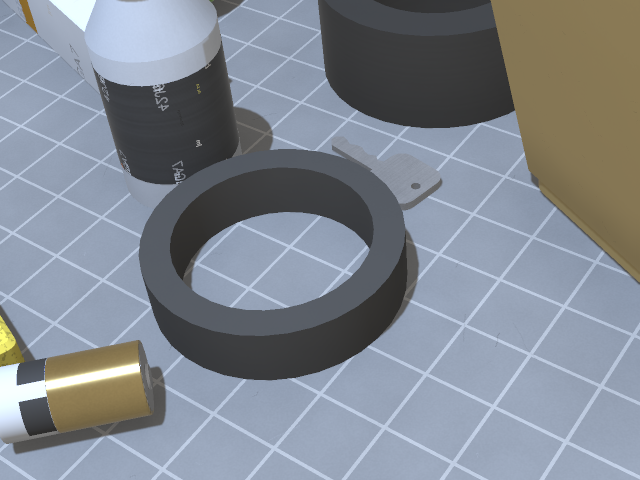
Looking at this photo, is point (115, 170) or the battery located at (75, 391) farther from where the picture was taken? Point (115, 170)
Looking at this photo, is point (533, 69) or point (184, 167) farther from where the picture was taken? Point (184, 167)
Looking at this photo, is point (154, 226) or point (296, 463) farther from where the picture was taken? Point (154, 226)
What's the camera's distance to the key located at (395, 172), in inches? ~17.1 in
depth from camera for point (281, 182)
Answer in inches. ~16.4 in
Tell me the distance from the viewpoint to point (93, 184). Answer in inches. ~17.8 in
